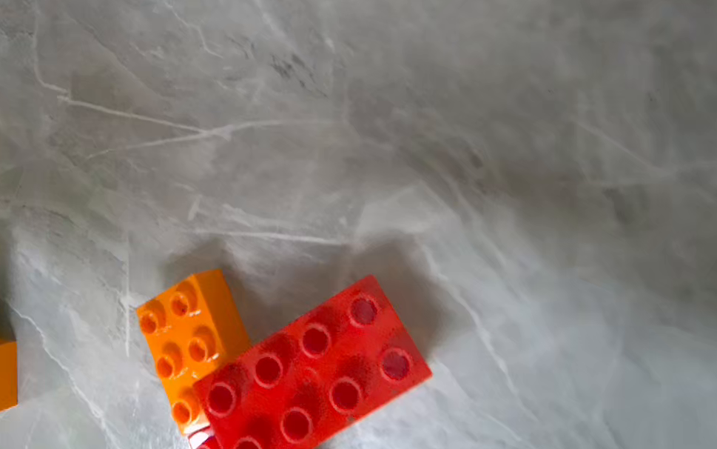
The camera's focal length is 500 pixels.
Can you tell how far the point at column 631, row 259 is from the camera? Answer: The depth is 15.6 cm.
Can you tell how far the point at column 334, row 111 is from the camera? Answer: The depth is 17.6 cm.
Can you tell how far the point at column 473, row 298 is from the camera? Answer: The depth is 16.7 cm.
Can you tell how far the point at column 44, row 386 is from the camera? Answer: The depth is 21.8 cm.
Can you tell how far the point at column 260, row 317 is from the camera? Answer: The depth is 18.6 cm.
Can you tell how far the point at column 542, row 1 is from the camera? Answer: The depth is 15.9 cm.
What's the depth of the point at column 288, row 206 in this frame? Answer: The depth is 18.1 cm.
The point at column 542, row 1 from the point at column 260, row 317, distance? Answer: ~12.8 cm
